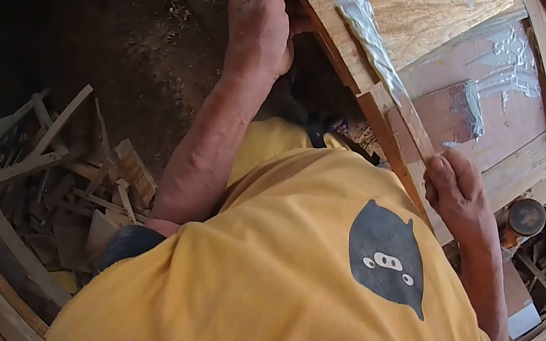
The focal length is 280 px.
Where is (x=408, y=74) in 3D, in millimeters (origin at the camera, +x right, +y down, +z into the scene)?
(217, -164, 407)

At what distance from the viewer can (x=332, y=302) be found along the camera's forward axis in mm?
157

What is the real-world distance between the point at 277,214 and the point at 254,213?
0.066 ft

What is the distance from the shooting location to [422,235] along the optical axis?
246 millimetres

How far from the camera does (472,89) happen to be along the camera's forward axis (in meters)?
0.398

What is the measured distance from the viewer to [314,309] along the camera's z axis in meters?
0.151

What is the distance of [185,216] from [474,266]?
350mm

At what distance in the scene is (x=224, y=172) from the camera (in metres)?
0.335

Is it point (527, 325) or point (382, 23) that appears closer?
point (382, 23)

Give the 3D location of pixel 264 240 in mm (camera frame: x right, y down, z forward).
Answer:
(-7, 51, 203)

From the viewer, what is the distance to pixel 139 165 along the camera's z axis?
1.275m

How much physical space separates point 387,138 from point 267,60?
0.312m

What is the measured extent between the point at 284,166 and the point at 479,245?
250mm

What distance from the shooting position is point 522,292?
49.92 inches

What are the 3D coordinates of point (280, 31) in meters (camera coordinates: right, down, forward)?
(0.001, -0.123, 0.229)

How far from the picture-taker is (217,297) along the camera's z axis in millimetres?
164

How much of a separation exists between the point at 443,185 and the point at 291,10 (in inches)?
10.13

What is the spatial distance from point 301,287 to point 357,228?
10.0 cm

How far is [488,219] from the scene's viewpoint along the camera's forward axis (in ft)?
0.784
